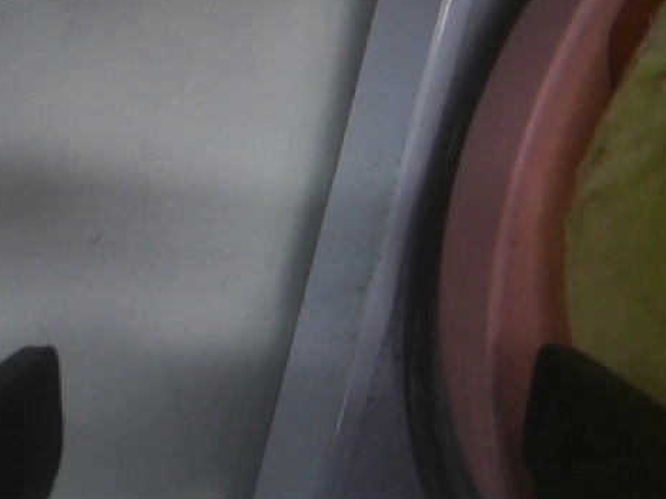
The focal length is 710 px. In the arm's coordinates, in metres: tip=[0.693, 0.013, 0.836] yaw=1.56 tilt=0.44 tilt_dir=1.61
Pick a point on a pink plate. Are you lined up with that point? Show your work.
Pink plate: pixel (546, 94)
Spot straight below the gripper: (157, 232)
Offset right in the image ≈ 0.054 m
Offset up in the image ≈ 0.047 m
Image right, in the arm's axes = (cos(yaw), sin(yaw)) = (cos(1.56), sin(1.56)) = (0.011, 1.000)
Image up, in the arm's axes = (-sin(yaw), cos(yaw)) = (-1.000, 0.011)
Move = offset right · image right + offset up · image up = 0.054 · (0.011, 1.000) + 0.047 · (-1.000, 0.011) = (-0.046, 0.055) m
Goal = tip + move = (0.693, 0.013) + (-0.046, 0.055) = (0.647, 0.068) m
Length of the move = √((-0.046)² + 0.055²) = 0.072 m
Lined up (within 0.02 m)? 0.072 ≥ 0.02, so no
